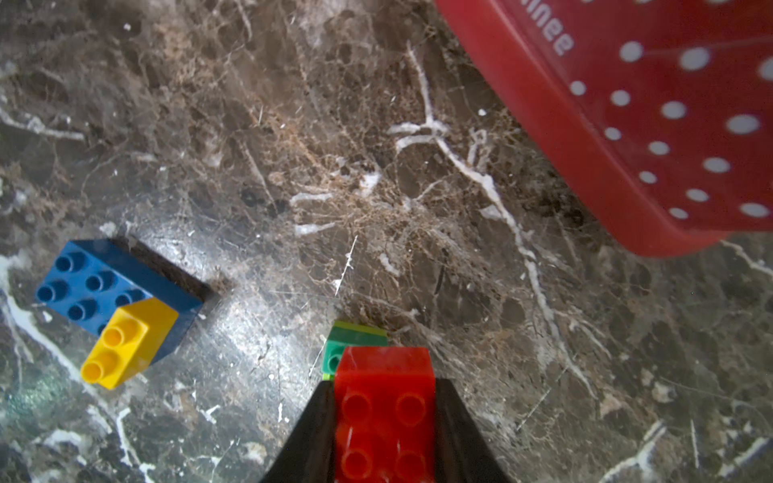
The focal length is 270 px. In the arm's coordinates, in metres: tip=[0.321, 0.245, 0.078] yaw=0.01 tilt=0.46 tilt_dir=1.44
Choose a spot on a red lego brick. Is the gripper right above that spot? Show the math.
Red lego brick: pixel (385, 409)
Spot straight below the gripper: (387, 394)
Error right in the picture ≈ -0.002 m
Error up in the picture ≈ 0.002 m
Picture right, in the arm's axes = (cos(yaw), sin(yaw)) = (cos(0.01), sin(0.01)) = (1.000, 0.010)
Picture up, in the arm's axes = (-sin(yaw), cos(yaw)) = (-0.010, 1.000)
Move = error right · picture right + error up · picture up = -0.002 · (1.000, 0.010) + 0.002 · (-0.010, 1.000) = (-0.002, 0.002) m
New position = tip + move = (0.321, 0.245) + (-0.002, 0.002) = (0.319, 0.247) m
Distance to move = √((-0.002)² + 0.002²) = 0.003 m
Lined up (within 0.02 m)? 0.003 < 0.02, so yes
